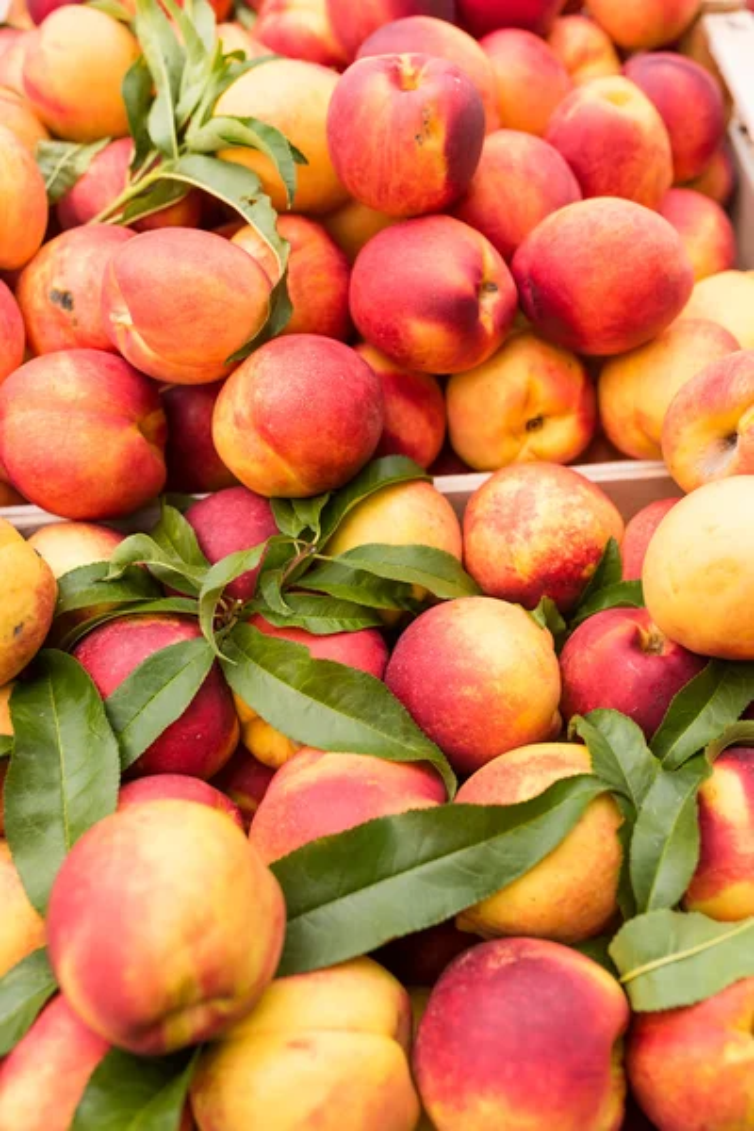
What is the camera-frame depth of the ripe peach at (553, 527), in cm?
68.7
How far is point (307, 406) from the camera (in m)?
0.68
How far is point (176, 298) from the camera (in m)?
0.69
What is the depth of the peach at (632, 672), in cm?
63.3
